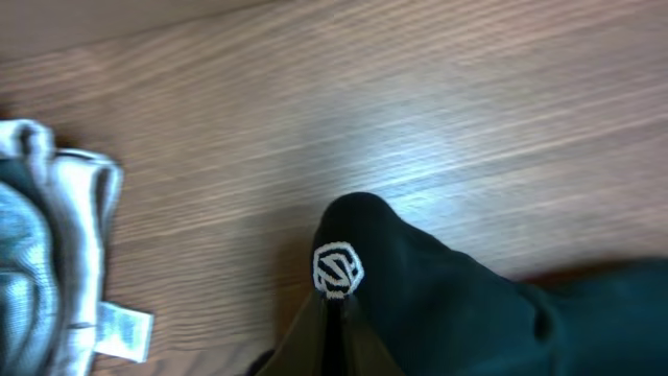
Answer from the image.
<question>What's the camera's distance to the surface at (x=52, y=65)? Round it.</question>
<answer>Approximately 27 cm.</answer>
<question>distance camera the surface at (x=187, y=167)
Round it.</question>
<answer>Approximately 26 cm.</answer>
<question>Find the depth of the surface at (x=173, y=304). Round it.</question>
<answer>Approximately 25 cm.</answer>
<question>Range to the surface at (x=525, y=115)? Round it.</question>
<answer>Approximately 25 cm.</answer>
